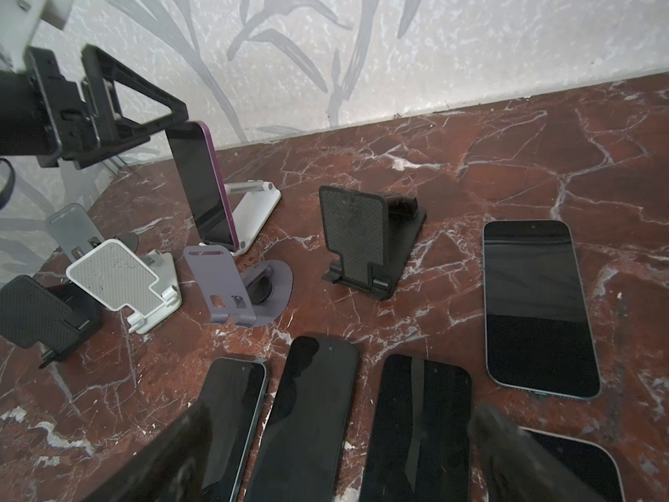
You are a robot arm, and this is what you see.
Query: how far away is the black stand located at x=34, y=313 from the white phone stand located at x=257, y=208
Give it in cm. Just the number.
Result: 30.2
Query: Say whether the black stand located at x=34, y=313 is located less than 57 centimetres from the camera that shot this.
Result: yes
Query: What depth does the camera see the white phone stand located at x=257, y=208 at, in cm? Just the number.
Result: 41.6
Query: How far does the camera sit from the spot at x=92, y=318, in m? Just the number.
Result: 0.402
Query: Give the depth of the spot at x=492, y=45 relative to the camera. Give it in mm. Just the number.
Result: 382
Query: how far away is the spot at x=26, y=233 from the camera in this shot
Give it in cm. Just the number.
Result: 59.4
